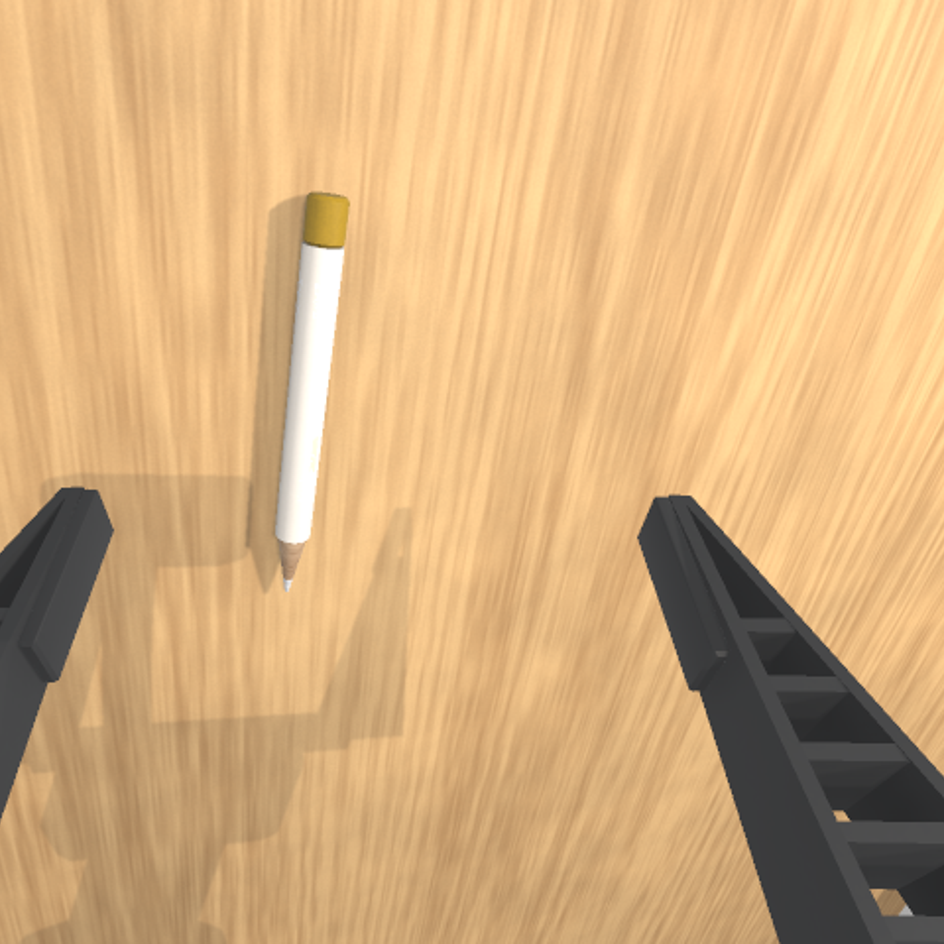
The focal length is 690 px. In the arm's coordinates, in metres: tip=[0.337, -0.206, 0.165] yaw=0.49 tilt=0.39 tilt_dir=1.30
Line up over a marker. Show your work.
Marker: at (309, 370)
Where the gripper would land: (276, 319)
Offset right in the image ≈ 0.007 m
Offset up in the image ≈ -0.012 m
Image right, in the arm's axes = (cos(yaw), sin(yaw)) = (cos(0.49), sin(0.49)) = (0.882, 0.471)
Image up, in the arm's axes = (-sin(yaw), cos(yaw)) = (-0.471, 0.882)
Move = offset right · image right + offset up · image up = 0.007 · (0.882, 0.471) + (-0.012) · (-0.471, 0.882) = (0.012, -0.007) m
Target = tip + move = (0.337, -0.206) + (0.012, -0.007) = (0.349, -0.213) m
Distance to move = √(0.012² + (-0.007)²) = 0.014 m
Lined up already (within 0.02 m)? 0.014 < 0.02, so yes
